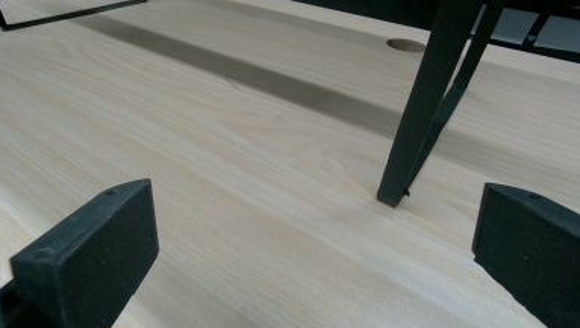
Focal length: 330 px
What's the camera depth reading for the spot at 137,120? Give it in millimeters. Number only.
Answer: 137
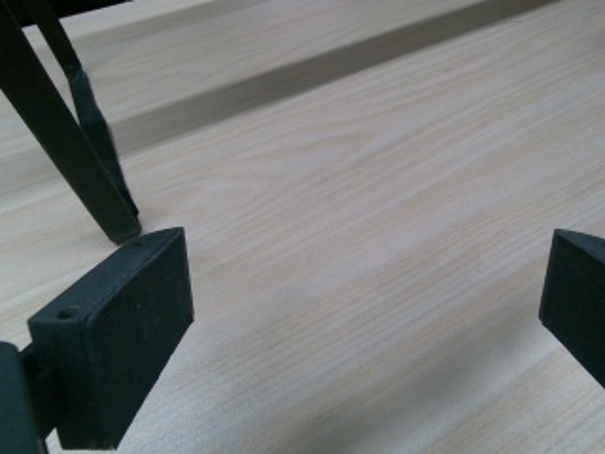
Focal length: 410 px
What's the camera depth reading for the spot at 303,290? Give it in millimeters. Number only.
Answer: 154
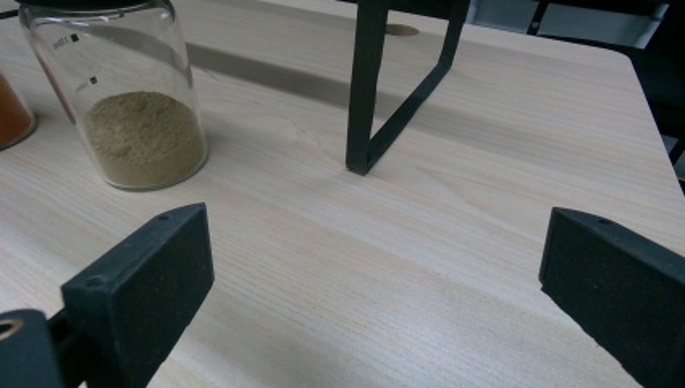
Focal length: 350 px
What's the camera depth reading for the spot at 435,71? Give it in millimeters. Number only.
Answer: 186
